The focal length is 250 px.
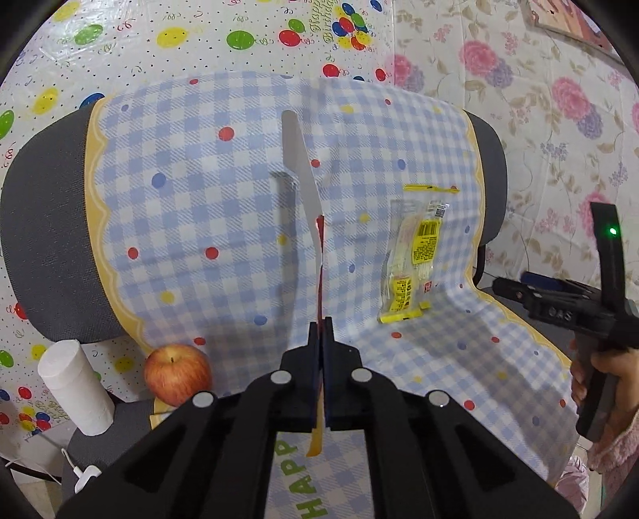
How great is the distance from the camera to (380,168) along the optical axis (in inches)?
11.04

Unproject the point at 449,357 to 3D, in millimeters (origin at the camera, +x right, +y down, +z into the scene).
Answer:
(177, 119, 286)

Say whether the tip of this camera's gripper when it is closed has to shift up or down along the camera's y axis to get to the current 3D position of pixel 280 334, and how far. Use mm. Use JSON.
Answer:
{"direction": "down", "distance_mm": 47}

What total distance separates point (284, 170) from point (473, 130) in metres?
0.379

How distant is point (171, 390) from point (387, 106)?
0.433 m

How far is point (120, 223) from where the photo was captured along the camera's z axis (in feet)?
0.577

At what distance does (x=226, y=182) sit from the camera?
8.16 inches

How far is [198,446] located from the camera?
1.82 inches

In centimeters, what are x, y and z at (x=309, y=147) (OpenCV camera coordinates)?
(-1.0, -12.6, 23.5)

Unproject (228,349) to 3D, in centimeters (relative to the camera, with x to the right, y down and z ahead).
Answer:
(-11.4, 10.1, 28.5)

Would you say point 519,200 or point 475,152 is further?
point 519,200

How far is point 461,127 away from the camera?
1.072ft

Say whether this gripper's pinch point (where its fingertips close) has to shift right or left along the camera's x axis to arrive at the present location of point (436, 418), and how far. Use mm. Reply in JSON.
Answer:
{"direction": "right", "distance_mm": 34}

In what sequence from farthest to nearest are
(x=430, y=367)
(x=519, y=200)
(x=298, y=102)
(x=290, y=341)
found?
1. (x=519, y=200)
2. (x=290, y=341)
3. (x=430, y=367)
4. (x=298, y=102)

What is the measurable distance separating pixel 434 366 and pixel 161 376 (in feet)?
1.057

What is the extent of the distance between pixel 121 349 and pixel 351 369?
484 millimetres

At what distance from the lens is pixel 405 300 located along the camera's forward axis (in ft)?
1.150

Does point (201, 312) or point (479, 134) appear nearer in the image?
point (201, 312)

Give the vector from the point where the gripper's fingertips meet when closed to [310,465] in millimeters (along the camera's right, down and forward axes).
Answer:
(-7, 146, 43)

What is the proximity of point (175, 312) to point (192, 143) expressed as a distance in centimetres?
17.4

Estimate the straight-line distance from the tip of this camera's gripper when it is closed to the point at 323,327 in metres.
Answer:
0.018

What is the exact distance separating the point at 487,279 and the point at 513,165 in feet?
1.046

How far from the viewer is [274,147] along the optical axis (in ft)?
0.705

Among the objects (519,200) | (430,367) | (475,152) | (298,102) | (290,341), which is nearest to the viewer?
(298,102)

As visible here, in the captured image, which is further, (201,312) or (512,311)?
(512,311)

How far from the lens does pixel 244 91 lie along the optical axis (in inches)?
7.59

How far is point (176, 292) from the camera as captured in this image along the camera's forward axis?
221mm
